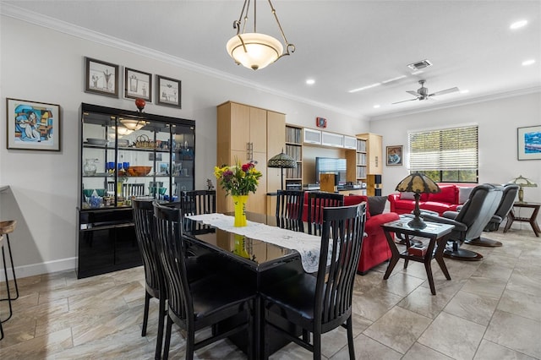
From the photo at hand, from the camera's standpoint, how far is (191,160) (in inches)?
154

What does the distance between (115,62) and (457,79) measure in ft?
18.5

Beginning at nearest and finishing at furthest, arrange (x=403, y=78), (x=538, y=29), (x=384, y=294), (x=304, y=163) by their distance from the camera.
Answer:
(x=384, y=294)
(x=538, y=29)
(x=403, y=78)
(x=304, y=163)

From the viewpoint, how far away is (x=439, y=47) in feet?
11.9

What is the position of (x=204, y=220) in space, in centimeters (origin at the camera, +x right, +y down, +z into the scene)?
(-63, 39, 251)

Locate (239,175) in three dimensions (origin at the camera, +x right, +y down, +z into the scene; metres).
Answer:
(-0.24, -0.04, 2.06)

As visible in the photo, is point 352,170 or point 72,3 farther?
point 352,170

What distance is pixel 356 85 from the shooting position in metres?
5.20

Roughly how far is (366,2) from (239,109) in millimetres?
2284

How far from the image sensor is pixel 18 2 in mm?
2684

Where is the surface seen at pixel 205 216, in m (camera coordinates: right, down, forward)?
(-0.67, 0.38, 2.70)

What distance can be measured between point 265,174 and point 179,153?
4.94 feet

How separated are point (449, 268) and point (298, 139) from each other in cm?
349

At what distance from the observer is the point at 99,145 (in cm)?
316

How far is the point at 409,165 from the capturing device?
23.6 ft

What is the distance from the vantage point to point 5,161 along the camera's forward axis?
110 inches

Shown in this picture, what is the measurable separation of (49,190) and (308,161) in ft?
15.8

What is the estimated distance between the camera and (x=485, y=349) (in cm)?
175

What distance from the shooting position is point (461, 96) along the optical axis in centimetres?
590

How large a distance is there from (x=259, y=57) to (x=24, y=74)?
2.73 meters

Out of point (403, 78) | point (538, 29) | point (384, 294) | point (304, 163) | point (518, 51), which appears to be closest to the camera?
point (384, 294)

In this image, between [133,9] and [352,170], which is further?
[352,170]

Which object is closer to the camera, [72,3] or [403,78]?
[72,3]
